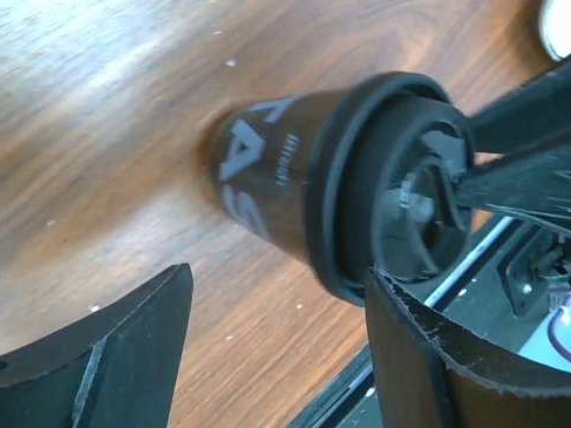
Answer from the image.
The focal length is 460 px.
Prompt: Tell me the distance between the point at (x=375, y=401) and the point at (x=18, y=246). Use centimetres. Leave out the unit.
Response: 27

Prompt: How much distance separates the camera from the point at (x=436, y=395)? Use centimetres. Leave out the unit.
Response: 7

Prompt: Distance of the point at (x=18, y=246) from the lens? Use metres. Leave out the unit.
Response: 0.20

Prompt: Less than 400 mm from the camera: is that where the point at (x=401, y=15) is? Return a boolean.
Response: true

